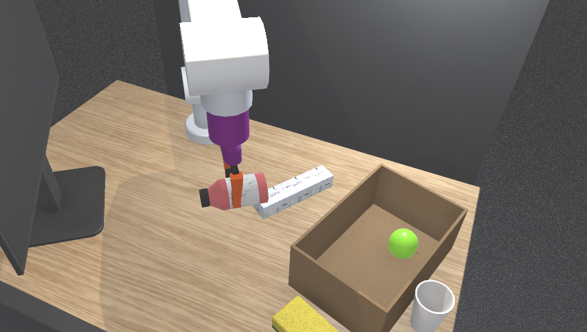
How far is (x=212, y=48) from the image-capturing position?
1.842 feet

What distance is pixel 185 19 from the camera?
105.4 cm

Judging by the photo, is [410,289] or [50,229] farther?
[50,229]

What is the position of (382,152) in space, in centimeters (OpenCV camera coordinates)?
(28.3, -4.3, 149.3)

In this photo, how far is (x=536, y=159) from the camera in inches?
87.96

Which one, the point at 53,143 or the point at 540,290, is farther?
the point at 540,290

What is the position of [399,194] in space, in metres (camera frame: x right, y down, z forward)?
(0.228, 0.062, 1.008)

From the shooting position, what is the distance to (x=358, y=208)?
101.2cm

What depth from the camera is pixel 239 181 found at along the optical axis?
0.689 meters

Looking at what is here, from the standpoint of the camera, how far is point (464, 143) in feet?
4.446

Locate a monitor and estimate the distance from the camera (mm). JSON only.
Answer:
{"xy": [27, 146], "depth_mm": 837}

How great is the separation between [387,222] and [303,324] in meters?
0.330

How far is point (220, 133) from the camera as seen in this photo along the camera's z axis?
65.6 centimetres

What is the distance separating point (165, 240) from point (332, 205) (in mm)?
373

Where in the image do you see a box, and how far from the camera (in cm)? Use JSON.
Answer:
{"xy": [295, 191], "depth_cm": 104.9}

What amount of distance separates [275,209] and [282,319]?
278 mm

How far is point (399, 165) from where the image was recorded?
118.5cm

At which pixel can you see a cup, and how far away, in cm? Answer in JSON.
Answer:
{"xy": [433, 301], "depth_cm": 84.6}

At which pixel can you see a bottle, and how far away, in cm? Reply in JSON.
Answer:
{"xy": [224, 194], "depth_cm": 74.5}

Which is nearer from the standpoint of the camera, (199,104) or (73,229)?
(73,229)

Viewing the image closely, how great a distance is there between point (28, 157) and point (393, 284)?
0.716m
